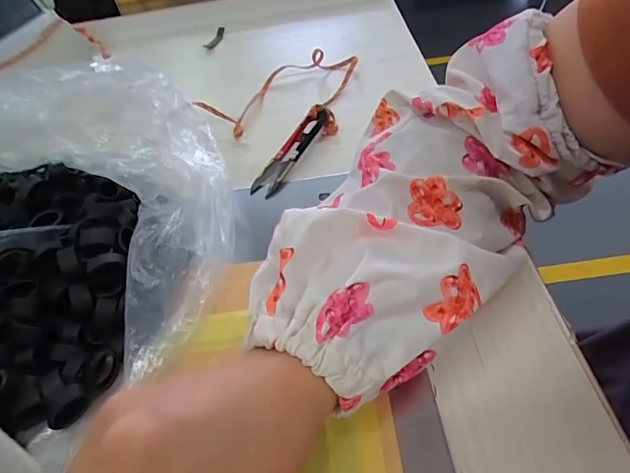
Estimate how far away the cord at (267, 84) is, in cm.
41.3
